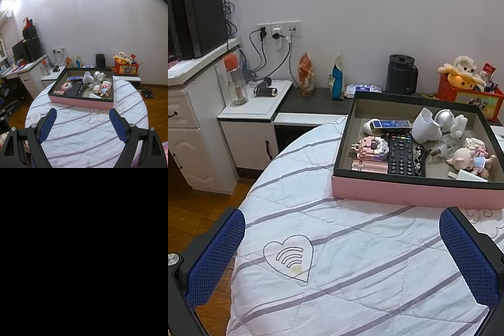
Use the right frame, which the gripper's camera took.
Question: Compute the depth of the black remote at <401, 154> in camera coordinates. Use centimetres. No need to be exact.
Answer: About 39 cm

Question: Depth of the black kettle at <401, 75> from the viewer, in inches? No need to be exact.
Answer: About 41 in

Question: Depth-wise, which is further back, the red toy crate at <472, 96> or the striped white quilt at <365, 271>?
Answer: The red toy crate

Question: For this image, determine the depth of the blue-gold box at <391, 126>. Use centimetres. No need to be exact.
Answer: About 42 cm

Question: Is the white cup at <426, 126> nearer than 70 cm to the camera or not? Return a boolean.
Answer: True

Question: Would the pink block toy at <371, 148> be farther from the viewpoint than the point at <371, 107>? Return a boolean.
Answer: False

